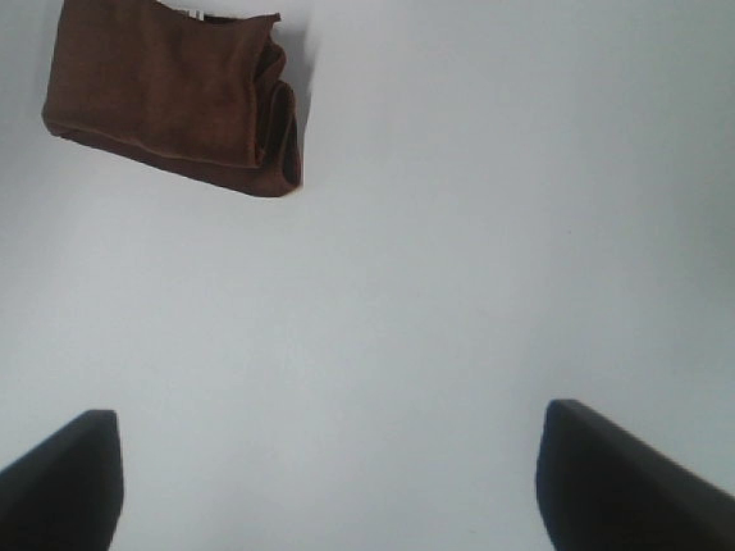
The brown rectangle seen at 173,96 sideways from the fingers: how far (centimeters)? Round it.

9 centimeters to the left

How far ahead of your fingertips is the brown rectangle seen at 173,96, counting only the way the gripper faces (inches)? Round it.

13 inches

